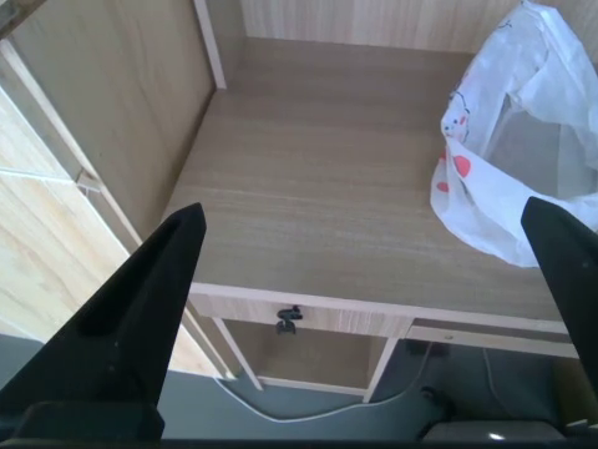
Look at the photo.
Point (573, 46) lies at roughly 52.4 cm from the camera.
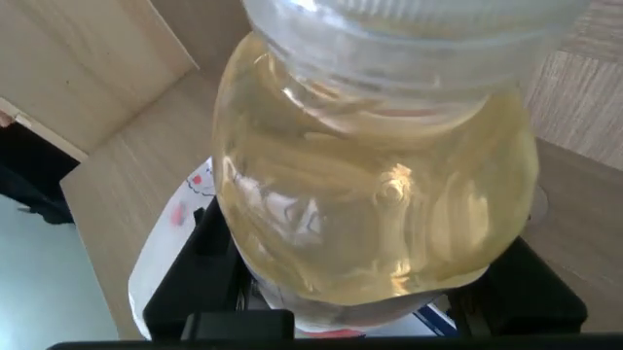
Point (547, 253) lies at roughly 28.7 cm from the camera.
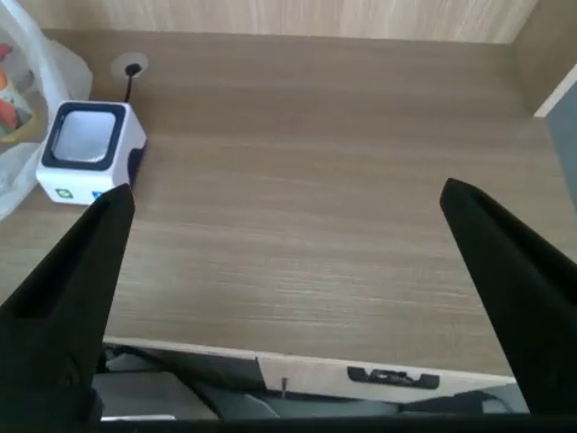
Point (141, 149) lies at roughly 50.1 cm from the camera.
